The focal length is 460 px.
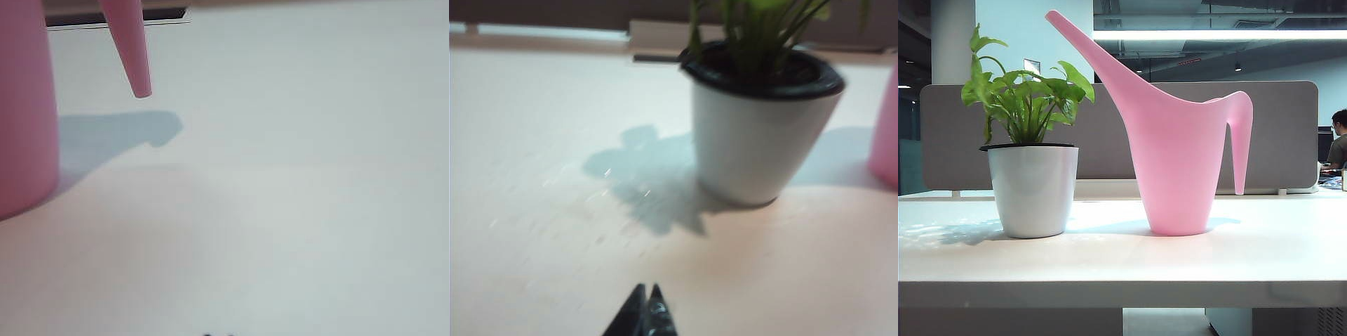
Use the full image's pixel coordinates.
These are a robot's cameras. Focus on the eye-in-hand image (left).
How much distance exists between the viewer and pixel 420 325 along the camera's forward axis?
221 millimetres

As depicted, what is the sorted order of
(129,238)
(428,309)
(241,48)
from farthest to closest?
(241,48) → (129,238) → (428,309)

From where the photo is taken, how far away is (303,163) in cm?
34.4

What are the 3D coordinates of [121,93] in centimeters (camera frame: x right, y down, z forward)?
(-10.5, -7.7, 48.2)

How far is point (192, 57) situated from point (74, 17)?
0.281m

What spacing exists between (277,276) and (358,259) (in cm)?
4.8

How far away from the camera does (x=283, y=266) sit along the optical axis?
265mm

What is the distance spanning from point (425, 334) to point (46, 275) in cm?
21.8

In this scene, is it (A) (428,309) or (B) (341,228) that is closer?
(A) (428,309)

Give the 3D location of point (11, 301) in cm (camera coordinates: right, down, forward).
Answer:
(-12.2, 7.7, 27.4)

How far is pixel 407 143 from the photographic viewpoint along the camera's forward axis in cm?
34.7

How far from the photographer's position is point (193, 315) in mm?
247

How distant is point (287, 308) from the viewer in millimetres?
241

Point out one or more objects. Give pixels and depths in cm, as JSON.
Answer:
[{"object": "thin curved handle", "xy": [121, 18], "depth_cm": 28.9}]

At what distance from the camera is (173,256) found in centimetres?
28.4

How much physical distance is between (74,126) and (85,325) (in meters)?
0.229

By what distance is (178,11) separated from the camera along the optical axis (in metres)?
0.682

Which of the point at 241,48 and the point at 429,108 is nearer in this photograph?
the point at 429,108
